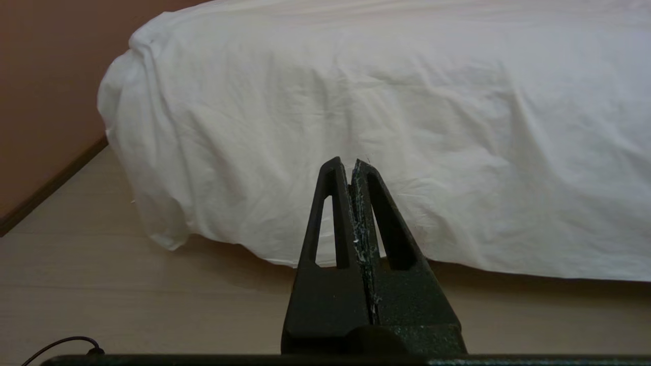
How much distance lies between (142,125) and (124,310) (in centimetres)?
49.5

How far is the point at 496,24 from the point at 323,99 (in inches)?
13.81

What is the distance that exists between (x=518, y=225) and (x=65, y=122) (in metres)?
1.557

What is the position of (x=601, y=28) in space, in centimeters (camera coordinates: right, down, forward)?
(49.0, -27.7, 58.1)

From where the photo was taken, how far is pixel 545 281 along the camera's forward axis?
0.839 metres

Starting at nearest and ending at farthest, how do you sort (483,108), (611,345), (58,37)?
1. (483,108)
2. (611,345)
3. (58,37)

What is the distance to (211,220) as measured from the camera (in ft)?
2.193

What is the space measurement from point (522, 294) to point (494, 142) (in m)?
0.479

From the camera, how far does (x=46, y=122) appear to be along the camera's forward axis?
118.8 cm

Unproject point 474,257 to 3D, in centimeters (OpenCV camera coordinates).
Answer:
(28.6, 14.4, 63.3)

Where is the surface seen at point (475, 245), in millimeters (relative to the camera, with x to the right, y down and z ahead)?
(280, 117, 617)

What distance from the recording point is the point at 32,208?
1139mm

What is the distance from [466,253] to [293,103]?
0.428 m

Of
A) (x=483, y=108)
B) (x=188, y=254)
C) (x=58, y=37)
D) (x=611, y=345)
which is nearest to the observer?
(x=483, y=108)

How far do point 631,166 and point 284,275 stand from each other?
0.762m

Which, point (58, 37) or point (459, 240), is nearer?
point (459, 240)

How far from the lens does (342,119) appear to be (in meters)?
0.571

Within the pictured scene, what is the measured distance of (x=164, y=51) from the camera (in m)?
0.618

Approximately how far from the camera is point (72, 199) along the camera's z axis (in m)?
1.177

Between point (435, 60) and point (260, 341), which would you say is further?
point (260, 341)

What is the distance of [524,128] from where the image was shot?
0.536 meters

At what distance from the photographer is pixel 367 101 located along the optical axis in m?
0.558

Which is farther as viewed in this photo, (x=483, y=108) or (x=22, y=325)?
(x=22, y=325)
